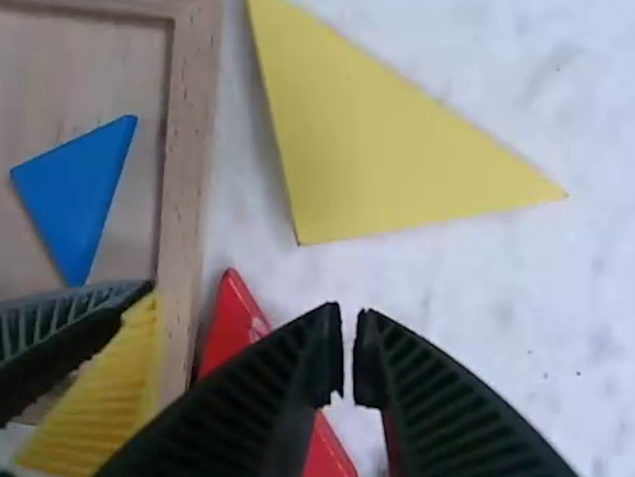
shallower of pixel (316, 257) and pixel (428, 365): pixel (428, 365)
pixel (442, 451) depth from viewpoint (centimeters): 8.8
pixel (224, 227) to pixel (167, 191) straight line (centimeters): 1.8
camera range to pixel (167, 191) (centimeters): 16.6
pixel (224, 227) camera distance (centimeters): 17.4
pixel (201, 288) camera depth (centimeters): 17.7
pixel (3, 320) distance to camera (centimeters): 14.6
3D dist pixel (442, 451) to pixel (316, 257) (centimeters): 8.9
